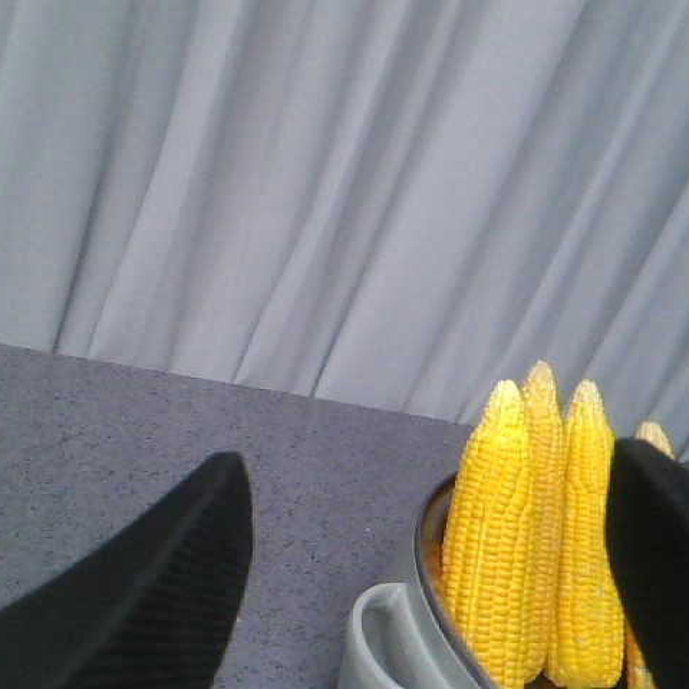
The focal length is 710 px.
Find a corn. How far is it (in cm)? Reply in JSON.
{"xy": [490, 520], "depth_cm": 36.0}
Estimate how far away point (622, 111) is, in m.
0.71
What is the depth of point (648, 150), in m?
0.76
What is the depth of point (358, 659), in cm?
29.1
